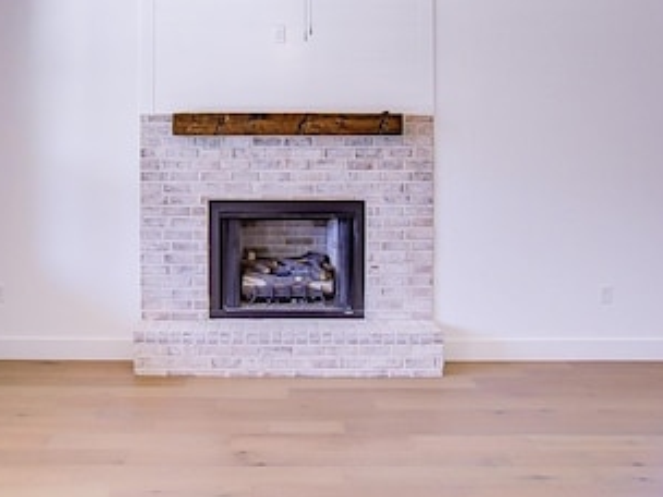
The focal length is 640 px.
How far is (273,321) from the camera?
3.97m

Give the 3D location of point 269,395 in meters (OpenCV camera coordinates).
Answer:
(-0.35, 0.76, 3.61)

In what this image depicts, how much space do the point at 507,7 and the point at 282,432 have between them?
2798mm

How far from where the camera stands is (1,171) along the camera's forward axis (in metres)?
3.82

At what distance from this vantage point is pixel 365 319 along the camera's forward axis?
404cm

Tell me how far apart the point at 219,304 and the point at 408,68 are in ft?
6.12

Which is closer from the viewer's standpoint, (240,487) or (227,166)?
(240,487)

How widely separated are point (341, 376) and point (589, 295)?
5.42 ft

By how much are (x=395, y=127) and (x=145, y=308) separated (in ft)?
6.16

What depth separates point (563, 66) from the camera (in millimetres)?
3998

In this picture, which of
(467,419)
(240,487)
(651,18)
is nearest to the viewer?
(240,487)

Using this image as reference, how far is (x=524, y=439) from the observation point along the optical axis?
318 centimetres

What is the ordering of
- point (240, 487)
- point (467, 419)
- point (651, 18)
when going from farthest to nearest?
point (651, 18) → point (467, 419) → point (240, 487)

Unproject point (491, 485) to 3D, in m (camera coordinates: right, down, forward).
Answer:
(0.62, 0.91, 2.77)

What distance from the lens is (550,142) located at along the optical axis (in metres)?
4.07

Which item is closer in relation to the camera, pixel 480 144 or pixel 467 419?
pixel 467 419

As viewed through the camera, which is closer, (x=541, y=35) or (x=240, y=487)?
(x=240, y=487)

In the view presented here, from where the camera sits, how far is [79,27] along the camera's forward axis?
12.2ft

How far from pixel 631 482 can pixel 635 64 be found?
97.6 inches

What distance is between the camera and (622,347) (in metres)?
4.29

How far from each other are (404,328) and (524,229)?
3.22ft

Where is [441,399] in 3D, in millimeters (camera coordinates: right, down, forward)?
(565, 768, 3616)

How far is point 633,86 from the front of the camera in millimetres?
4044
